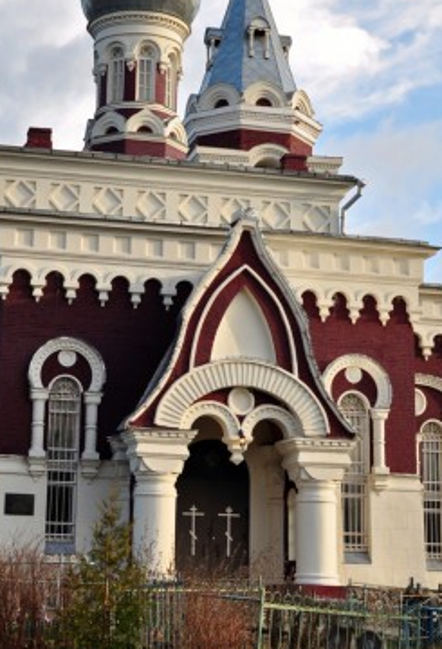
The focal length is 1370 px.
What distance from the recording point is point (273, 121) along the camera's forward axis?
30981 mm

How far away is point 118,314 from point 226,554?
4.48m

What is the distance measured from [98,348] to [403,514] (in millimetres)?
6231

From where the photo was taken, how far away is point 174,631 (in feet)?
45.5

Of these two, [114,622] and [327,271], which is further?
[327,271]

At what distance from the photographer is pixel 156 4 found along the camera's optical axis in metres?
30.8

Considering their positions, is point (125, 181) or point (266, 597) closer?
point (266, 597)

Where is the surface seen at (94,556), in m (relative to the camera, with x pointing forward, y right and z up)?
(13.32, -1.22, -2.23)

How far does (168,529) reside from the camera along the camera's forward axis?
2165 centimetres

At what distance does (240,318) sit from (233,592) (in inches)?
368

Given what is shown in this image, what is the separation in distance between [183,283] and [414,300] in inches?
180

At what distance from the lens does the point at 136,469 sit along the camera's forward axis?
21852 millimetres

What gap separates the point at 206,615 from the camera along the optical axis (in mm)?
13069

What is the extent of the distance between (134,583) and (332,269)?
42.2ft

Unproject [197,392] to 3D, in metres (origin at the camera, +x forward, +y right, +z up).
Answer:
(22.10, -0.38, -1.08)

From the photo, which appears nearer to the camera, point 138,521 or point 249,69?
point 138,521

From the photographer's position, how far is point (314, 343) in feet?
82.0

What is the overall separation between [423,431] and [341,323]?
300 cm

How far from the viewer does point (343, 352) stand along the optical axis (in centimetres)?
2512

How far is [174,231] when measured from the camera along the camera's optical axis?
951 inches

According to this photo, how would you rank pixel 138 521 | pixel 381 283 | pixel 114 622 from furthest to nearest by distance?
pixel 381 283 > pixel 138 521 > pixel 114 622

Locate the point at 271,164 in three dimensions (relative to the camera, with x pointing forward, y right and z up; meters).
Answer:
(30.85, 1.15, 3.62)

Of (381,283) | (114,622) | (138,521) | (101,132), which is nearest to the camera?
(114,622)
